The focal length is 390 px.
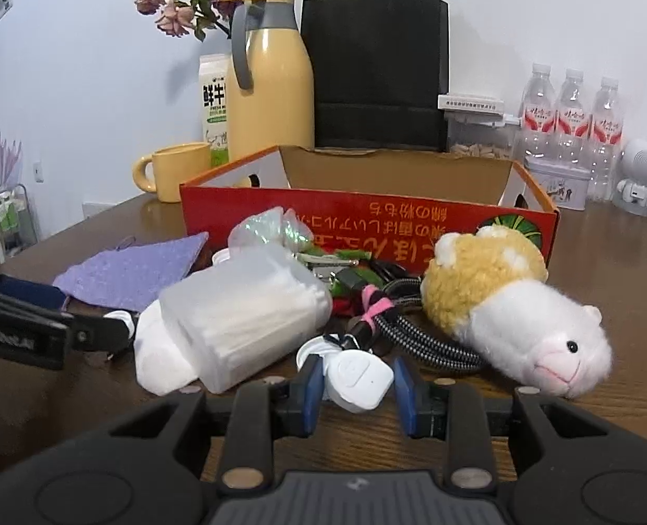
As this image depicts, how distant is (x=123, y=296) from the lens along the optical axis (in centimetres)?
29.2

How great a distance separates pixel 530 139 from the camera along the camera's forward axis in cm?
56.1

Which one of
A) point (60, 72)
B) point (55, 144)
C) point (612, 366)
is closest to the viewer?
point (612, 366)

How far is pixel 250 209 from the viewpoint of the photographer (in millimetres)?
325

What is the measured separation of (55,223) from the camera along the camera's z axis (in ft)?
4.566

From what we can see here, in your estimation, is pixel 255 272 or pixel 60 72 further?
pixel 60 72

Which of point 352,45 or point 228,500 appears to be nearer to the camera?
point 228,500

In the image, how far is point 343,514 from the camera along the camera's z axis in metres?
0.047

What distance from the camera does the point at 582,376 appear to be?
0.471ft

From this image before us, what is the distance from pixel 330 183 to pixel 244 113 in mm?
166

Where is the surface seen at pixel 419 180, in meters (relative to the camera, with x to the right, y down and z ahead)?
(0.125, -0.108, 0.492)

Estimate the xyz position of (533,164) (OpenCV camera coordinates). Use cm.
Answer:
(31.1, -15.0, 50.7)

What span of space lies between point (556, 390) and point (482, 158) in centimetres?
37.5

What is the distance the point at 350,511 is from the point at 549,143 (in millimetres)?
668

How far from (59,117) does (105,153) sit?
35.0 centimetres

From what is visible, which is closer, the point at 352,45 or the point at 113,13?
the point at 352,45

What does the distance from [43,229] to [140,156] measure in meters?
0.912

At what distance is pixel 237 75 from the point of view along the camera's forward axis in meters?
0.487

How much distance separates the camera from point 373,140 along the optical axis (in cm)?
61.9

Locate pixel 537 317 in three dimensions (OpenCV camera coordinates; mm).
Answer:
(101, 26, 163)

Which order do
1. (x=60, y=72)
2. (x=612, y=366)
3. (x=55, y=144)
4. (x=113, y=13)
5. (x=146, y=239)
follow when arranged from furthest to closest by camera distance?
(x=55, y=144) → (x=60, y=72) → (x=113, y=13) → (x=146, y=239) → (x=612, y=366)

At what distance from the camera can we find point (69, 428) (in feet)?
0.558

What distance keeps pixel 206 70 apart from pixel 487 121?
489 millimetres
